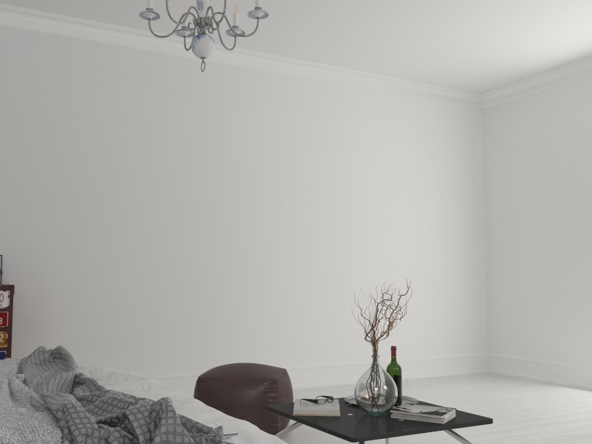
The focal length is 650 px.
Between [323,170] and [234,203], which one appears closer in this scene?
[234,203]

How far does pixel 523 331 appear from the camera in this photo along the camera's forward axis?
668 centimetres

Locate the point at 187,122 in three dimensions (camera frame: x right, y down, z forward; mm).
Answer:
(-934, -855, 5577)

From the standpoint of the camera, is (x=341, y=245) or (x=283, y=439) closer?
(x=283, y=439)

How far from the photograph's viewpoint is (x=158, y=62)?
5491 millimetres

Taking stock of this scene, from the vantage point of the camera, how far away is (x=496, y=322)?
700cm

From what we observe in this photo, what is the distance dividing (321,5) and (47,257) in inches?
111

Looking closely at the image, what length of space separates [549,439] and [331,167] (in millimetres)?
3150

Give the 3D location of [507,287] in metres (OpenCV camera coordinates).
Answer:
(2.22, 0.69, 6.89)

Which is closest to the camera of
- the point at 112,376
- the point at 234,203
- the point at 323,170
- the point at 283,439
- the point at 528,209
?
the point at 112,376

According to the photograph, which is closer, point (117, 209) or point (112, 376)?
point (112, 376)

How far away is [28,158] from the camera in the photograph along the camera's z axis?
4.91 meters

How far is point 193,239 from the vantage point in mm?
5519

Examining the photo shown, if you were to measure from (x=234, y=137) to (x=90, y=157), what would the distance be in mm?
1286

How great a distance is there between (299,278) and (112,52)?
2.55 metres

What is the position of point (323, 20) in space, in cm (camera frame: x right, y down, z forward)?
(22, -160, 519)

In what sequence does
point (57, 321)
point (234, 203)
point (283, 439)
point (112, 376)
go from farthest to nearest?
1. point (234, 203)
2. point (57, 321)
3. point (283, 439)
4. point (112, 376)

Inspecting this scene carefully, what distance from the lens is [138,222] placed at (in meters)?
5.30

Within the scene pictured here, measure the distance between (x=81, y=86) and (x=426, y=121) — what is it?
3550 millimetres

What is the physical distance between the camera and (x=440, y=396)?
552 cm

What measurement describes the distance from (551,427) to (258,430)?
3.04m

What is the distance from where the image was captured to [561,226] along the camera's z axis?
6.35 metres

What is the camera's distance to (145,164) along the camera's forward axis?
5.36 m
